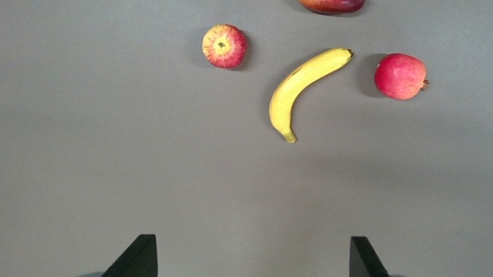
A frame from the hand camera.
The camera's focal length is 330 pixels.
Prompt: To slide the banana to the nearest side edge of the photo, which way should it move, left or right?
Response: right

Prompt: A crop window starts centred on the image; to bring it closer to the banana, should it slide left or right?
Response: right

Prompt: Would a person facing the camera need to reach to their left to get the pinkish-red round fruit seen at (400, 74)?
Response: yes

